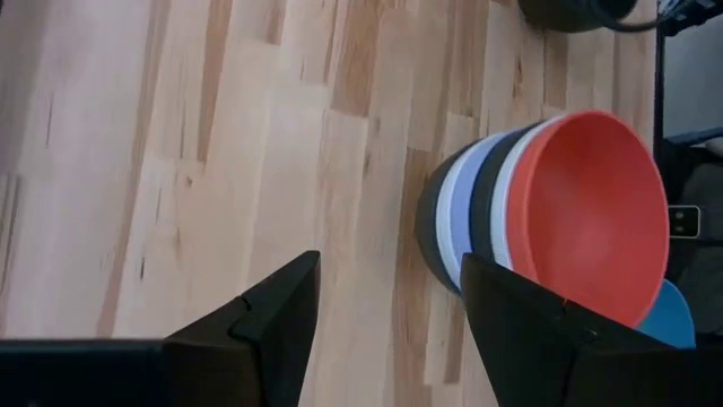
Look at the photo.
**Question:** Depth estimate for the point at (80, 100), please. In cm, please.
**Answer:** 26.2

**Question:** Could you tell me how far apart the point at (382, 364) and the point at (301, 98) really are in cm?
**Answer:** 25.7

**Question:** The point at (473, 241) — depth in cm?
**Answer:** 25.0

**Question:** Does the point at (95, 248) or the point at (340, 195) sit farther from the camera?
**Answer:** point at (340, 195)

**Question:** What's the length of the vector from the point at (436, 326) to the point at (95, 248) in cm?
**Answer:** 30.2

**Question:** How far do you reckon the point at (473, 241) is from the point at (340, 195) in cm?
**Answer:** 13.5

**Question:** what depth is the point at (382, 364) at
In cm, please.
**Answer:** 34.4

